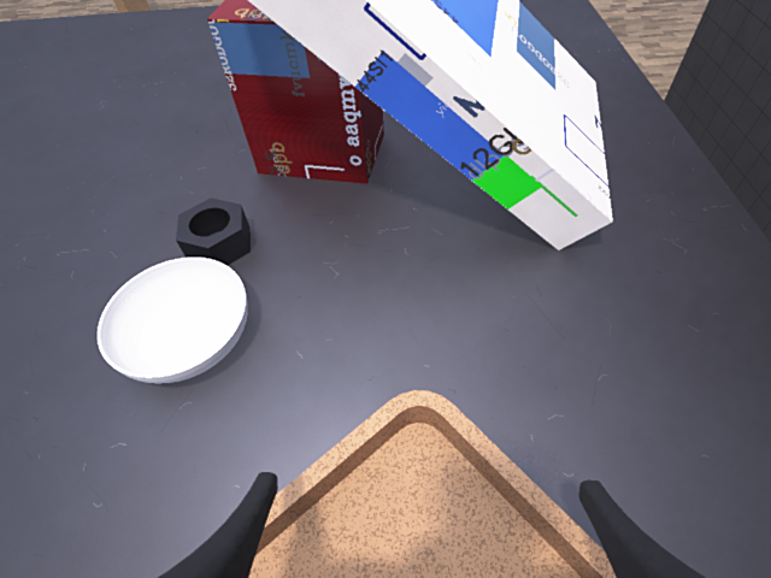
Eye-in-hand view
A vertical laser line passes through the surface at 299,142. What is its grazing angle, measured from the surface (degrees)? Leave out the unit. 0
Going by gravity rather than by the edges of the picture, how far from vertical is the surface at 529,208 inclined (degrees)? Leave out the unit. 0
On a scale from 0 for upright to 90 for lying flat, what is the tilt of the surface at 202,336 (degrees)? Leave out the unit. 90
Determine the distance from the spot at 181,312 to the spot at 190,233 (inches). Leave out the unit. 1.9
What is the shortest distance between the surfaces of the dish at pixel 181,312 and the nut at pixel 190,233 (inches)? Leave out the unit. 0.3
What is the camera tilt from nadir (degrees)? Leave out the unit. 38
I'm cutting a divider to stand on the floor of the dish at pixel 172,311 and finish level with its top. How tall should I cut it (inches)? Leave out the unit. 0.7
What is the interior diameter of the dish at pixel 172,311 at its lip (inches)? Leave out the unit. 2.9
